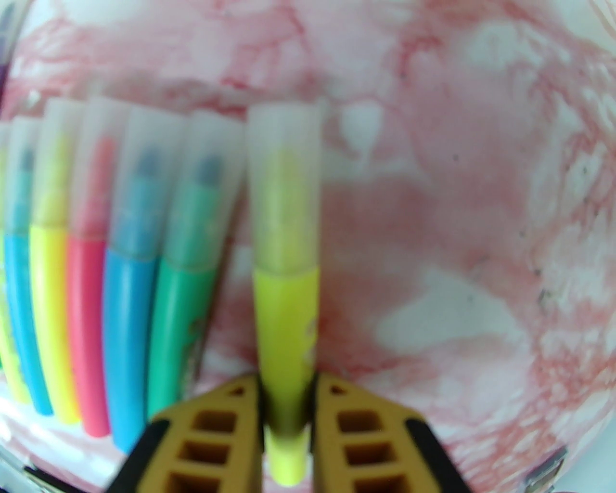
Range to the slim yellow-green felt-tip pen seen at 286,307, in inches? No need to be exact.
3

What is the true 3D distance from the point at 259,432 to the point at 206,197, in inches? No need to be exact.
2

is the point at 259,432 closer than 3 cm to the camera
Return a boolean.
False

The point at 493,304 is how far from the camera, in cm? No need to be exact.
9

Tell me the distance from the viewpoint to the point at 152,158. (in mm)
75

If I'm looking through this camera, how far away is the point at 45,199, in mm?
70

